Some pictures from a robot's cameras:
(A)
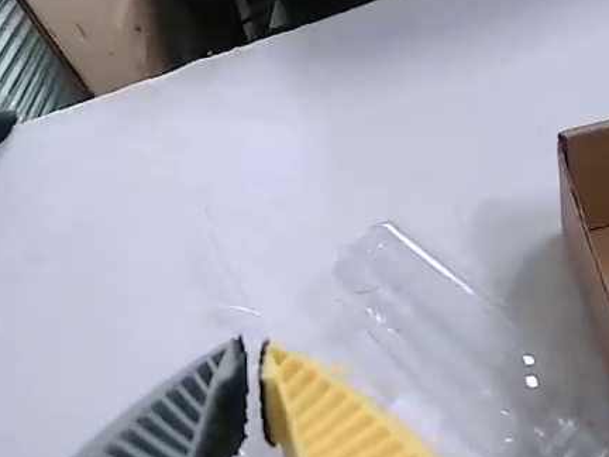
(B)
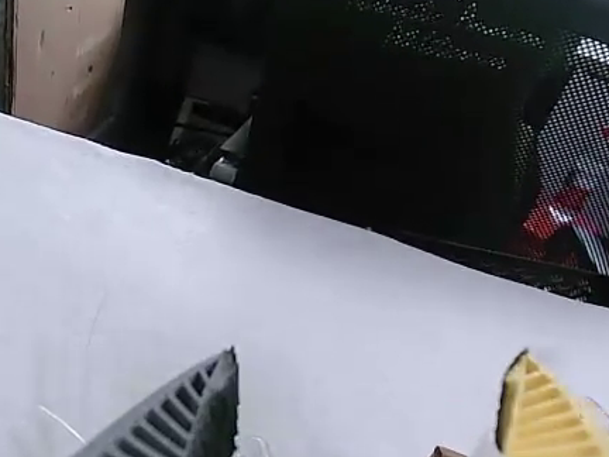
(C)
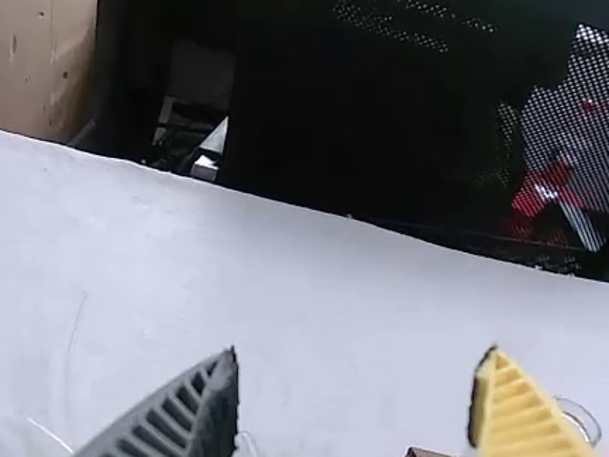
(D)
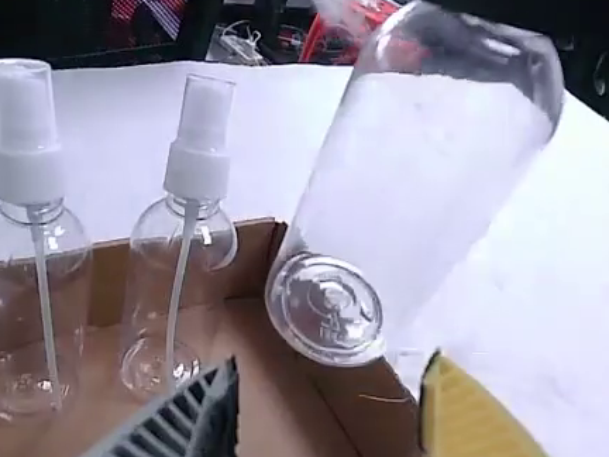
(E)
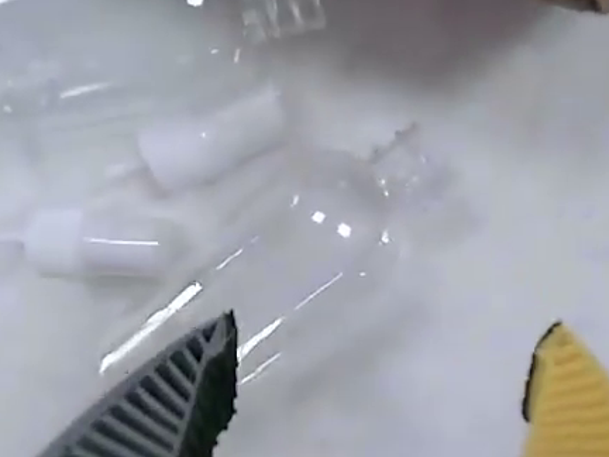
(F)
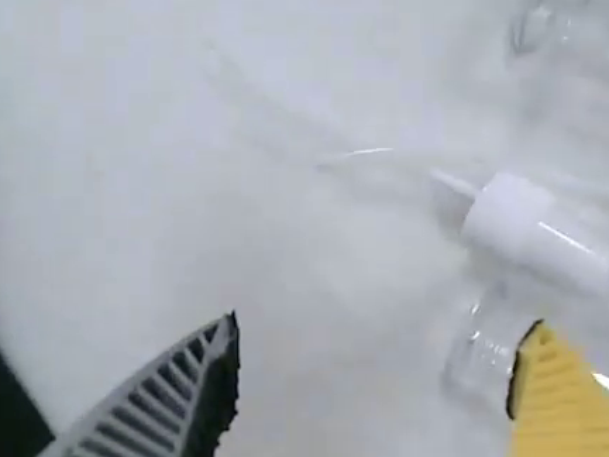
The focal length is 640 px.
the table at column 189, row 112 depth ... 278 millimeters
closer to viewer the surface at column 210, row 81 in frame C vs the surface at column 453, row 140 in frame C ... the surface at column 453, row 140 in frame C
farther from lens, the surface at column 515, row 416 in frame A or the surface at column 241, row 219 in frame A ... the surface at column 241, row 219 in frame A
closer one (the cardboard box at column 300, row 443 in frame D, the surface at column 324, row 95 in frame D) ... the cardboard box at column 300, row 443 in frame D
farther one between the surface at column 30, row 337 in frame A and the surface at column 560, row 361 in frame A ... the surface at column 30, row 337 in frame A
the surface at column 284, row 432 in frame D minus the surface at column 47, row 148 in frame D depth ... 119 millimeters
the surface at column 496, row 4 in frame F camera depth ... 198 millimeters
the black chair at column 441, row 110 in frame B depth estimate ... 626 millimeters
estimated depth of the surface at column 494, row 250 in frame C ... 724 millimeters
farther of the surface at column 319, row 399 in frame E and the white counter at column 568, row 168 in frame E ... the surface at column 319, row 399 in frame E
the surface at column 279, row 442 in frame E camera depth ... 228 millimeters
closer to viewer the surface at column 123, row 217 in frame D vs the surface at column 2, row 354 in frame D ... the surface at column 2, row 354 in frame D
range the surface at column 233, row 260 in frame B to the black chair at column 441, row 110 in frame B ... 291 millimeters
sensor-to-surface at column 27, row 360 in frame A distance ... 338 millimeters
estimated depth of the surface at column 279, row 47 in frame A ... 494 millimeters
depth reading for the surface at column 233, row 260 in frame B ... 448 millimeters
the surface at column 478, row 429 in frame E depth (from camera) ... 205 millimeters
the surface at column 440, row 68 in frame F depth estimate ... 209 millimeters
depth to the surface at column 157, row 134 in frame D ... 563 millimeters
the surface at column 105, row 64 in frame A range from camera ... 1425 millimeters
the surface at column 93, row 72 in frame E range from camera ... 198 millimeters
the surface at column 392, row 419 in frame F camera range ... 217 millimeters
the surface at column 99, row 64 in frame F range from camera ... 317 millimeters
